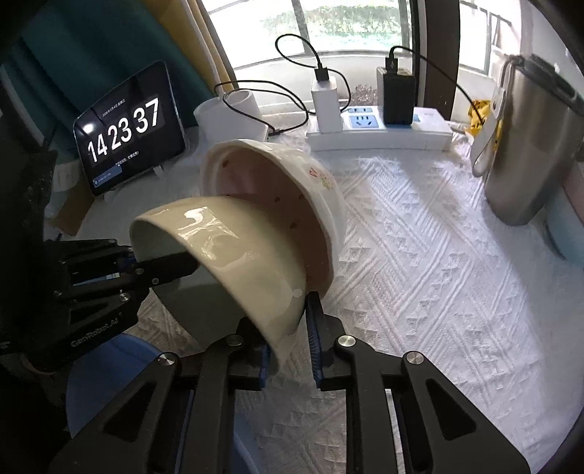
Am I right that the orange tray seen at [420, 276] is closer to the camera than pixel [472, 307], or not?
I can't spot any orange tray.
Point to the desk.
[438, 255]
